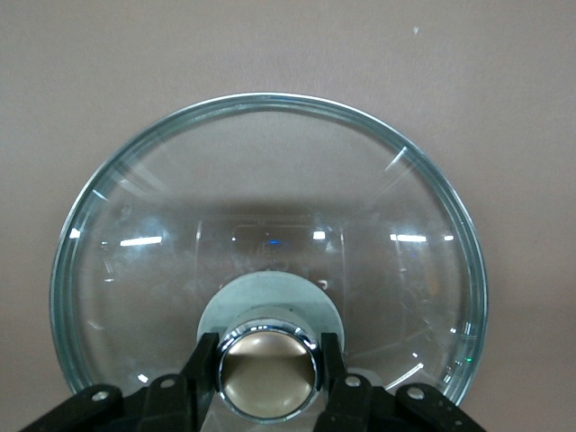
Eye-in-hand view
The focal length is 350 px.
**Depth check: is the knob at (267, 373) in front of the spot at (218, 193) from the camera's point of view?**
yep

**what's the real distance the spot at (157, 259) to the spot at (461, 87)
(in cm)**
19.3

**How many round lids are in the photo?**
There is one round lid.

**Estimate the distance that separates the knob at (267, 373) and the spot at (116, 353). (in cm)**
11.6

**How long would a straight line from the spot at (265, 83) to the spot at (198, 309) be (cm)?**
13.1

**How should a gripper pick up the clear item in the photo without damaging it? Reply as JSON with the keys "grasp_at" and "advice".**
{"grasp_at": "the raised knob", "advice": "Close gently around the knob, lift straight up slowly, and avoid knocking the rim because it may be glass."}

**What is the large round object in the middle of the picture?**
It is a clear, see-through lid, like one for a cooking pot.

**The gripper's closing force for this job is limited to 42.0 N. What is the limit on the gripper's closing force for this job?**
The closing force is limited to 42.0 N.

